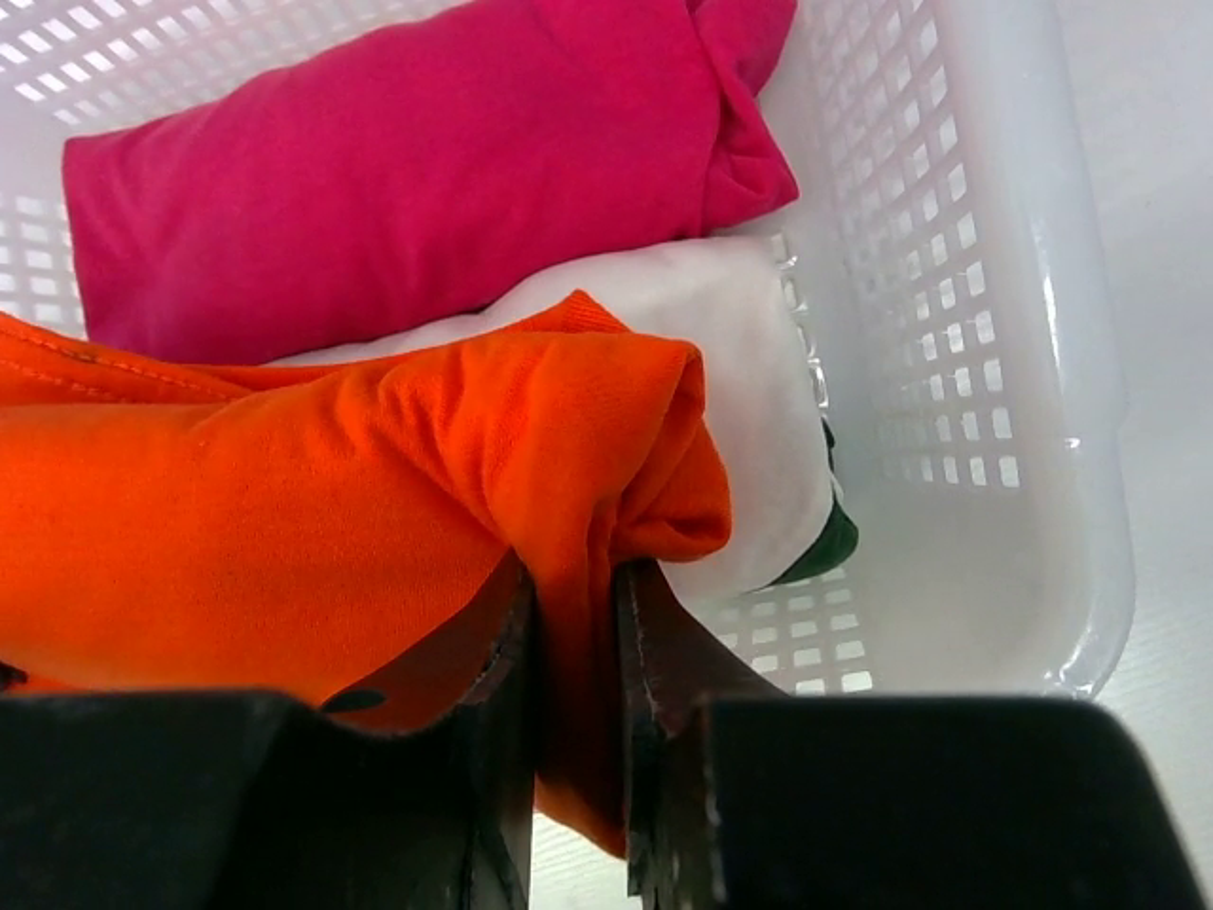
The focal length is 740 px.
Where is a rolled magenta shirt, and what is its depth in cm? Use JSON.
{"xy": [417, 162], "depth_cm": 22.0}
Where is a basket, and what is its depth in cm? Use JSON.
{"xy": [986, 285], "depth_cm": 15.1}
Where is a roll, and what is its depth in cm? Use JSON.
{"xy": [342, 512], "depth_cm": 13.8}
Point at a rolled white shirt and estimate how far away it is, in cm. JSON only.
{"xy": [759, 380], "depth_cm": 20.4}
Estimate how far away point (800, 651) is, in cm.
25.5
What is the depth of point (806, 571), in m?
0.206
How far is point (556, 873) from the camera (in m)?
0.274
